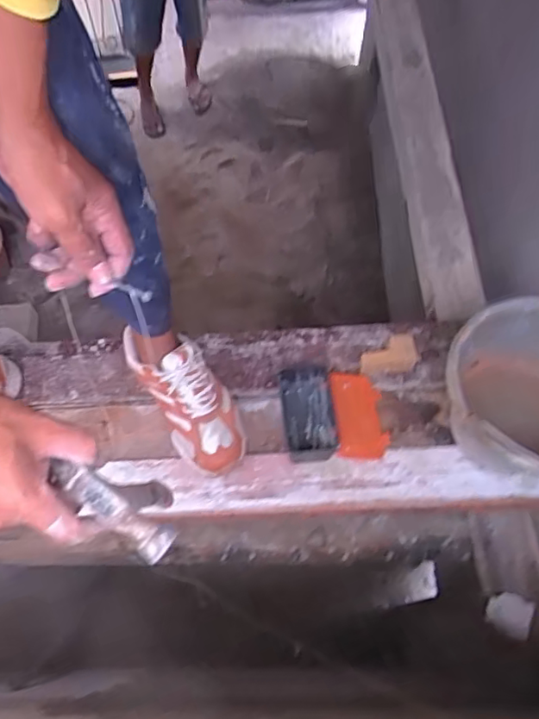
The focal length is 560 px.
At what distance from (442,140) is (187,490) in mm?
950

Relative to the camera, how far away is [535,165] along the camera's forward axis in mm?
1148

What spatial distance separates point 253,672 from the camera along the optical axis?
6.023ft

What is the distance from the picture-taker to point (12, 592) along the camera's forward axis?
72.18 inches

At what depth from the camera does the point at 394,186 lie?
102.34 inches

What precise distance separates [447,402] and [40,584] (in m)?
1.67

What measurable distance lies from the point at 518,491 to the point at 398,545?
20.9cm

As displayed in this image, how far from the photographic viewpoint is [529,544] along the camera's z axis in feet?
2.87

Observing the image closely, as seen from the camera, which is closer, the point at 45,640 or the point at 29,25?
the point at 29,25

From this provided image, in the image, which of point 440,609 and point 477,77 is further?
point 440,609

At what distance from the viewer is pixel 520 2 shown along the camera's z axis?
128.3 centimetres

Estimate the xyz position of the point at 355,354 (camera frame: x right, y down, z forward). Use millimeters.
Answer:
(145, -1, 974)

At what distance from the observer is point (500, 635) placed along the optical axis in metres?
1.60

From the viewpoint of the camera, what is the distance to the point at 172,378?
816 millimetres

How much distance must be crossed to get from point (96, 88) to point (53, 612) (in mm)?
1881

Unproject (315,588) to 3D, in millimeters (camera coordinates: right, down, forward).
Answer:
(173, 873, 2021)

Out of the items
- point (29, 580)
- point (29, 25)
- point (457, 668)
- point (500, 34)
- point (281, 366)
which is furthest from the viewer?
point (29, 580)

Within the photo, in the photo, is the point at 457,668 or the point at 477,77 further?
the point at 457,668

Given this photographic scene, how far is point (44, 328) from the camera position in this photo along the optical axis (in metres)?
2.41

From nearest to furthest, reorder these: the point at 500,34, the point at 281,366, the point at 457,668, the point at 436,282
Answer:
the point at 281,366, the point at 436,282, the point at 500,34, the point at 457,668

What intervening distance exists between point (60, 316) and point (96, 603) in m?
1.21

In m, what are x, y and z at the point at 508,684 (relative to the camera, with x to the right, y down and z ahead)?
(0.699, 0.955, 1.546)

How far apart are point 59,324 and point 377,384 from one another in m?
1.83
